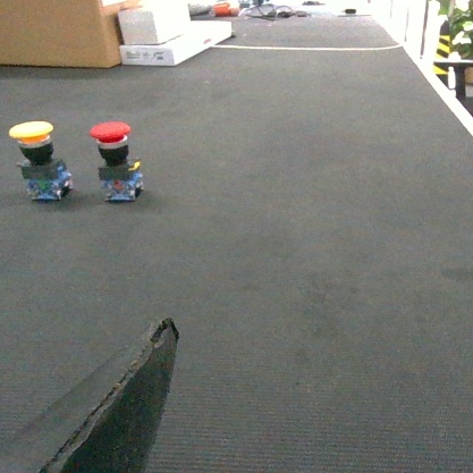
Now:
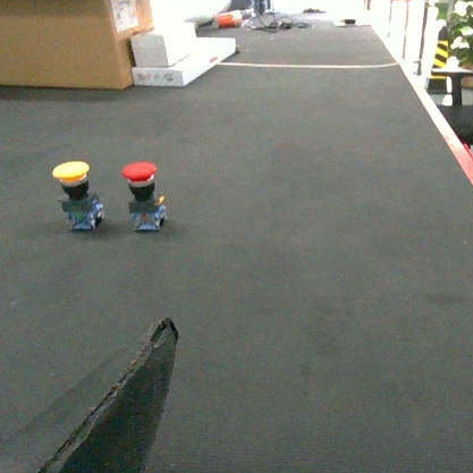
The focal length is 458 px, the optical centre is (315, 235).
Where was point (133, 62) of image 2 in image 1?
[121, 40]
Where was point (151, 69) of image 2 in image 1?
[140, 47]
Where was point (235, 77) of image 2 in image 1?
[230, 58]
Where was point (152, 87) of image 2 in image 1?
[141, 66]
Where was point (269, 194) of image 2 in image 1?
[262, 166]
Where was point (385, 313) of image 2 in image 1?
[396, 289]
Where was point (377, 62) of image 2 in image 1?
[379, 45]
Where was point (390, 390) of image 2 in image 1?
[406, 379]
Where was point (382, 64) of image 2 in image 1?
[385, 46]
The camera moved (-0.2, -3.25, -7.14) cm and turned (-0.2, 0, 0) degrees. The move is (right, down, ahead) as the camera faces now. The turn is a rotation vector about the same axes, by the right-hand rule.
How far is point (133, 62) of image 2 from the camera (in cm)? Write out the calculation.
In image 1: (121, 40)
Lens distortion: small
With the camera's turn undone = (121, 40) rotated by (0.2, 0, 0) degrees = (121, 38)
Disparity in y = 38 - 62 = -24 px
Pixels from centre = 38 - 235 = -197 px
Depth = (focal length · move down - pixels from centre · move ahead) / disparity = (458 · (-3.25) - (-197) · (-7.14)) / (-24) = (-1488.5 - 1406.58) / (-24) = -2895.08 / (-24) = 120.6 cm
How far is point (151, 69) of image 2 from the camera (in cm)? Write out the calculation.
In image 1: (140, 47)
Lens distortion: small
With the camera's turn undone = (140, 47) rotated by (0.2, 0, 0) degrees = (140, 45)
Disparity in y = 45 - 69 = -24 px
Pixels from centre = 45 - 235 = -190 px
Depth = (focal length · move down - pixels from centre · move ahead) / disparity = (458 · (-3.25) - (-190) · (-7.14)) / (-24) = (-1488.5 - 1356.6) / (-24) = -2845.1 / (-24) = 118.5 cm
